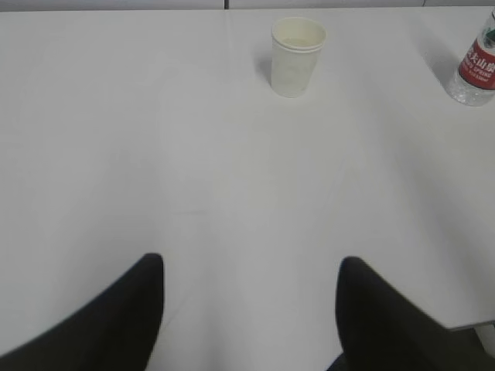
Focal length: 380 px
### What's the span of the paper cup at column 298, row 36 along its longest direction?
~10.4cm.

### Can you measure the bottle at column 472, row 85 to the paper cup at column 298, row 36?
~24.6cm.

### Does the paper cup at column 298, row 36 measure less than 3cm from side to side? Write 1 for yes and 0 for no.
0

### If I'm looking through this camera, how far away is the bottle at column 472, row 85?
~52.4cm.

